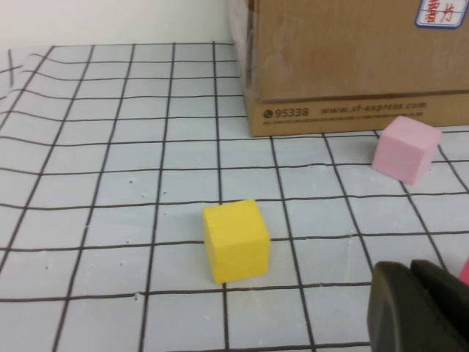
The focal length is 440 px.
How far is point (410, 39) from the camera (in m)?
0.35
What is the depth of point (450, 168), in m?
0.37
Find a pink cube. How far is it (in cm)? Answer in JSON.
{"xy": [406, 149], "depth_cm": 33.9}
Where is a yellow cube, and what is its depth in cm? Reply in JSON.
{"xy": [235, 240], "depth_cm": 25.9}
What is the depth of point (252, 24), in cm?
33.5
